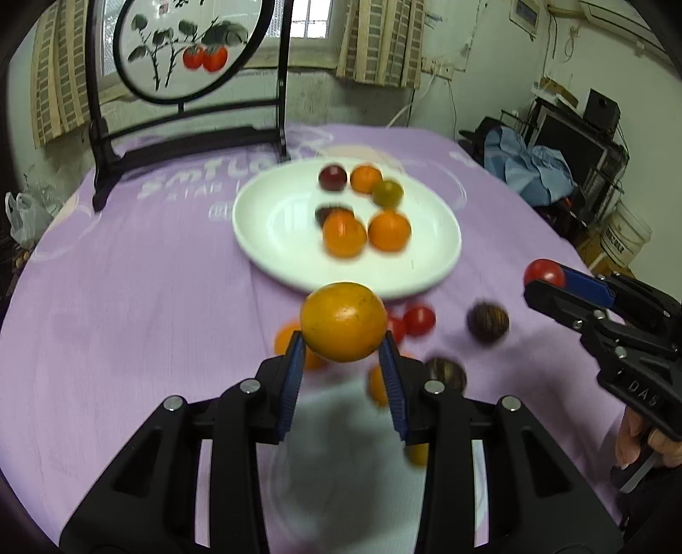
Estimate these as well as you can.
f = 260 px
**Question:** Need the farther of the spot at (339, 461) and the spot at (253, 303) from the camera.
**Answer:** the spot at (253, 303)

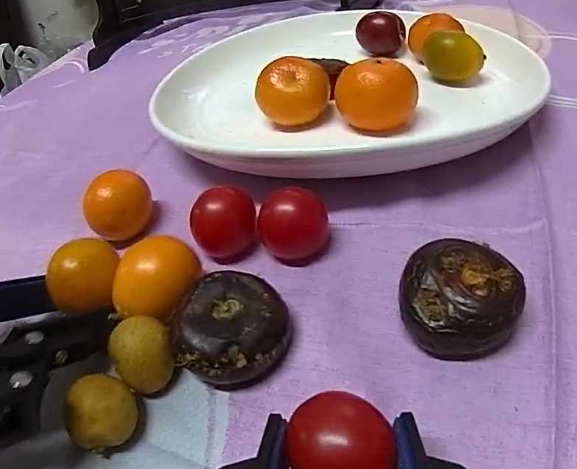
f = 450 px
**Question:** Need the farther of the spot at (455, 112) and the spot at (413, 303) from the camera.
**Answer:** the spot at (455, 112)

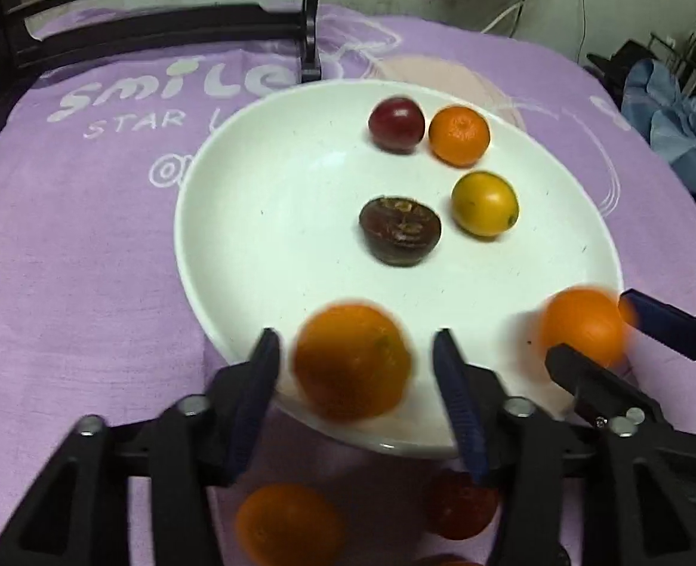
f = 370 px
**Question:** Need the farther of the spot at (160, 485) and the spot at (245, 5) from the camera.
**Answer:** the spot at (245, 5)

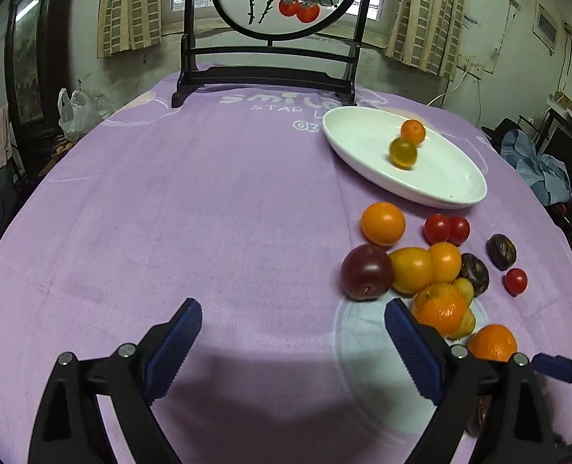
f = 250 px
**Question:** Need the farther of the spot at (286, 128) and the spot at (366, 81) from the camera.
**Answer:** the spot at (366, 81)

